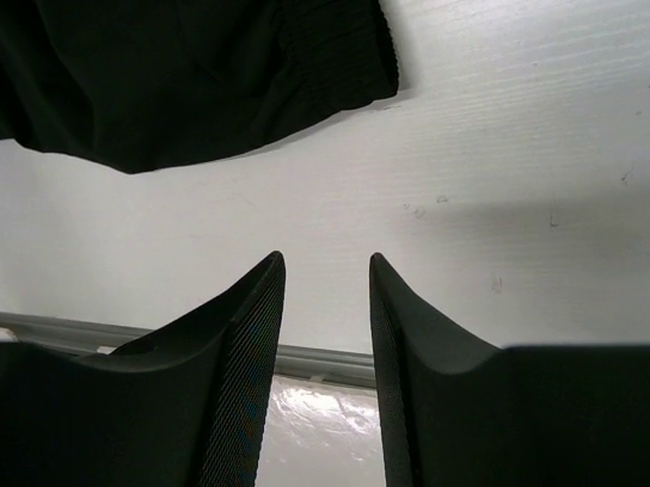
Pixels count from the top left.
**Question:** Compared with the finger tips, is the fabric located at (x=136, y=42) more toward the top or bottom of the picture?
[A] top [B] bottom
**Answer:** A

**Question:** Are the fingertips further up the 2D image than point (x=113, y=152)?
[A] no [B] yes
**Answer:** A

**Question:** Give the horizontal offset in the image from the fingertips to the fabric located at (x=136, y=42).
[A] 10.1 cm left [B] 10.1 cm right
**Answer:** A

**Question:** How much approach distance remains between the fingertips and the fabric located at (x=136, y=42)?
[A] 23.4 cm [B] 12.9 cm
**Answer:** B

